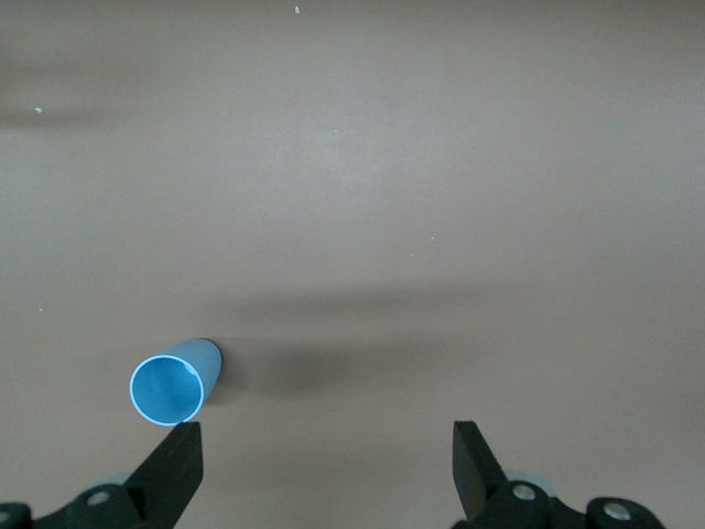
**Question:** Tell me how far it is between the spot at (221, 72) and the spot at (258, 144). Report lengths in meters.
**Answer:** About 0.093 meters apart.

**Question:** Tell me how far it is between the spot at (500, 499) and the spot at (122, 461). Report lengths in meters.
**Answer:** About 0.630 meters apart.

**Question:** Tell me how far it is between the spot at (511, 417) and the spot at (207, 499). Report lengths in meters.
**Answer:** About 0.435 meters apart.

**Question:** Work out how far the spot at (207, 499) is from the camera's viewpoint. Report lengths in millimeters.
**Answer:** Maybe 590 millimeters.

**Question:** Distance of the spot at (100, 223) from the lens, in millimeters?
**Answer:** 528 millimeters from the camera.

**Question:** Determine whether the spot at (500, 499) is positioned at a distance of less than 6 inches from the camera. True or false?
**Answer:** true

